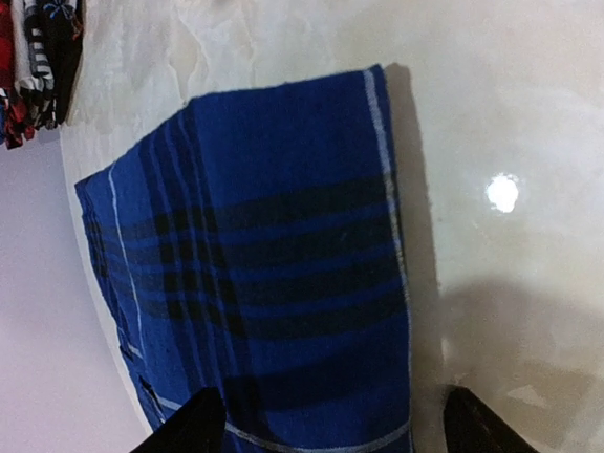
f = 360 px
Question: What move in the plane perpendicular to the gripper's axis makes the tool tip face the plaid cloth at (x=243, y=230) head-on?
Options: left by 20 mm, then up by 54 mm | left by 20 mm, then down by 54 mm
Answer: left by 20 mm, then up by 54 mm

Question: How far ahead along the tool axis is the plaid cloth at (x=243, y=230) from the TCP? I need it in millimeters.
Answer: 7 mm.

